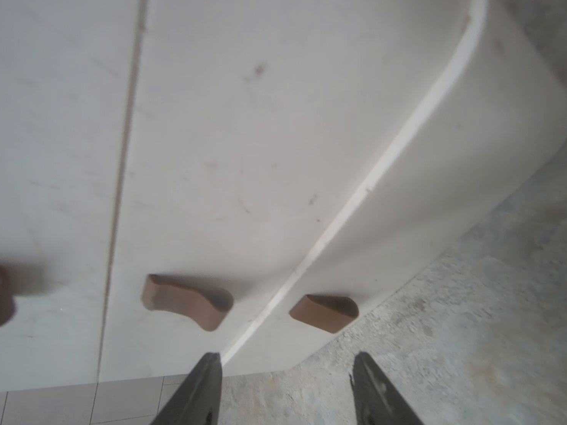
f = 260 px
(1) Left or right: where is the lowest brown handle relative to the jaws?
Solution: right
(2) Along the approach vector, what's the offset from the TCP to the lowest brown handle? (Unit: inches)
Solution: 1.8
